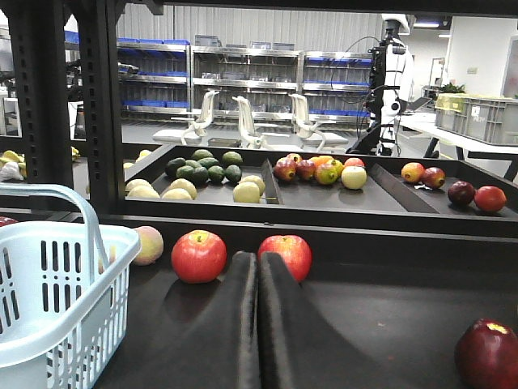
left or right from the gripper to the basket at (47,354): Left
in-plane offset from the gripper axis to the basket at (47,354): 18.0 centimetres left, then 19.5 centimetres down
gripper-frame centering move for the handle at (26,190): 22.3 centimetres left, then 7.8 centimetres down
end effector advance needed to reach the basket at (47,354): 17.6 centimetres
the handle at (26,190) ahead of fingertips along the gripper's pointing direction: 26.9 centimetres
